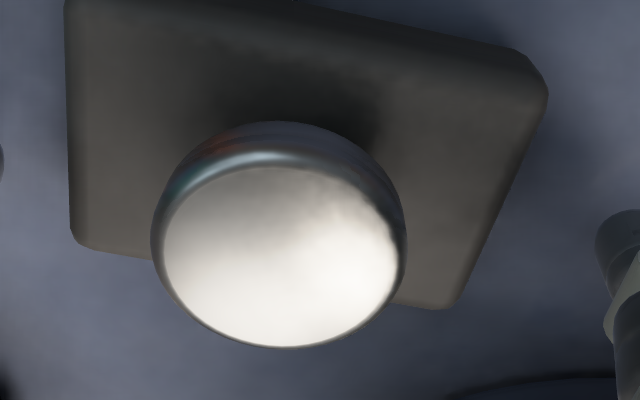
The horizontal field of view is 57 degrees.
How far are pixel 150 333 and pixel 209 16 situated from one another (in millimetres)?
140

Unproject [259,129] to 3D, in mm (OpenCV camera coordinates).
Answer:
(-12, -14, 117)

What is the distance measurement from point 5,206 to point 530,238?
0.178m

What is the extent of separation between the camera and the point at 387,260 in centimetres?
12.4

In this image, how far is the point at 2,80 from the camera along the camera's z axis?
0.173m

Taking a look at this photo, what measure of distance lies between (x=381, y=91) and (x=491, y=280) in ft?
0.329

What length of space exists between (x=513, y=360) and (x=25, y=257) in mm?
188

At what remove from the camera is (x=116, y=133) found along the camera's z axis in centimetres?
14.8

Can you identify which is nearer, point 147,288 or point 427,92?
point 427,92

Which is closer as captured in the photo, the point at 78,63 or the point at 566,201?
the point at 78,63

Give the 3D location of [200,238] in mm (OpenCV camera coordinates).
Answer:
(-25, 8, 122)

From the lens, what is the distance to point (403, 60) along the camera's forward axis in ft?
0.453

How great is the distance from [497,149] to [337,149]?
2.05 inches

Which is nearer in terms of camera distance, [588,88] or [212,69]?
[212,69]

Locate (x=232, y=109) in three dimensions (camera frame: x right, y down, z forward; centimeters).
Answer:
(-2.1, -2.2, 14.4)

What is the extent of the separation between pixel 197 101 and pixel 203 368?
0.443ft

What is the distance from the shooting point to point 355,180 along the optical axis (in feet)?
0.374

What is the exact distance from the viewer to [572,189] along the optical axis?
18.9 cm

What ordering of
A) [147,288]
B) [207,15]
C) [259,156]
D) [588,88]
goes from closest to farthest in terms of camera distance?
[259,156] → [207,15] → [588,88] → [147,288]

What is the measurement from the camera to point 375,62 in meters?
0.137

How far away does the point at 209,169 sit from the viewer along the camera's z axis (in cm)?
11.3

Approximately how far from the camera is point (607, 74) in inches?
6.60

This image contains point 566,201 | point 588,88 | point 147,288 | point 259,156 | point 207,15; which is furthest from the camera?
point 147,288
